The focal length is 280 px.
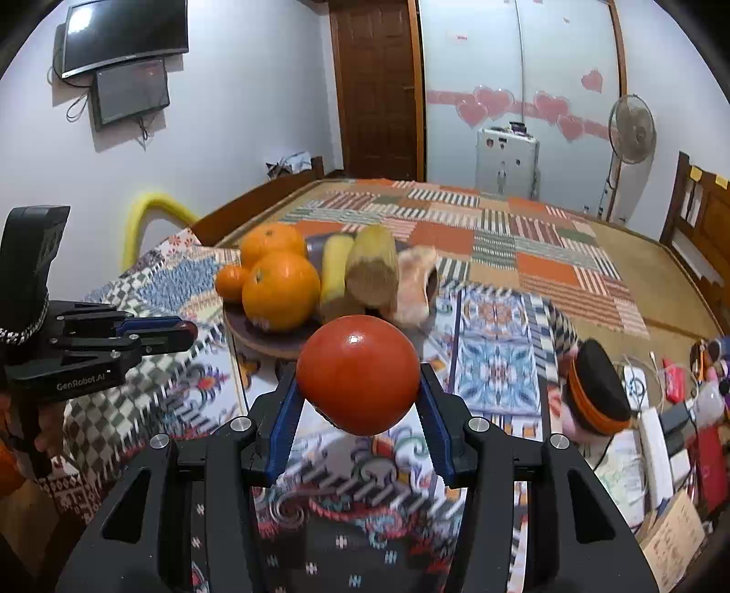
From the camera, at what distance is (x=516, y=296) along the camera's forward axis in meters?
0.25

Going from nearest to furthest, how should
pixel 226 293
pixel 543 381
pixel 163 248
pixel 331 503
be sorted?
1. pixel 331 503
2. pixel 543 381
3. pixel 226 293
4. pixel 163 248

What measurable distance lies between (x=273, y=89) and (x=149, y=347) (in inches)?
87.97

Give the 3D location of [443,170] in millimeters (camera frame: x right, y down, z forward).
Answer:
(638, -972, 1839)

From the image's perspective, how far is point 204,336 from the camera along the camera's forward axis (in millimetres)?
238

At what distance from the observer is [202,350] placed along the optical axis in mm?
224

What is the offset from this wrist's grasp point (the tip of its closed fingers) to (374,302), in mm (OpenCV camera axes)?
(11, -37, 56)

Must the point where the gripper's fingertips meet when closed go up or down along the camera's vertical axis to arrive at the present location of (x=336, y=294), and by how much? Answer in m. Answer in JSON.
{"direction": "up", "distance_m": 0.043}

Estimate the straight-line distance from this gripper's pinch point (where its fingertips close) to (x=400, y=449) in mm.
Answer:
59

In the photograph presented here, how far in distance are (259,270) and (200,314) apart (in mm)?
117

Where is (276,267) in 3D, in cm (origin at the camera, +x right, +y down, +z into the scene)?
(-5.8, -2.6, 19.8)

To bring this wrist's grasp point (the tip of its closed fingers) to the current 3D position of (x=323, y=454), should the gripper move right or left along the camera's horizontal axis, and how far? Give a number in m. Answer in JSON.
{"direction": "left", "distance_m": 0.020}

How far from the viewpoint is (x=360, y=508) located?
121 millimetres

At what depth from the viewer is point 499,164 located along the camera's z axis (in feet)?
4.40

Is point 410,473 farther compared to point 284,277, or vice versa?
point 284,277

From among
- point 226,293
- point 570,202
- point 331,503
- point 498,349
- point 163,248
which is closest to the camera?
point 331,503

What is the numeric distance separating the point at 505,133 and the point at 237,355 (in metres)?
1.70

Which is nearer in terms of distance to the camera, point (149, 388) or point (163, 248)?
point (149, 388)

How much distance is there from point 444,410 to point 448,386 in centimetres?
10.6

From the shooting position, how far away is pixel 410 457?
144mm

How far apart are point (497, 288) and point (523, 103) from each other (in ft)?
6.32

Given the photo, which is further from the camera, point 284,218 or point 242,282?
point 284,218

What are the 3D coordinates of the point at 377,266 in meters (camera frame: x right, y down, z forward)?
(0.013, -0.023, 0.176)

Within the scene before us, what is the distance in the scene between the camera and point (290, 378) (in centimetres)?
10.5

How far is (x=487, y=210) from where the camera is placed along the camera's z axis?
3.038 feet

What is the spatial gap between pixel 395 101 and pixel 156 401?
2.76 metres

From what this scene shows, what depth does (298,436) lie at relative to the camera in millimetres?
159
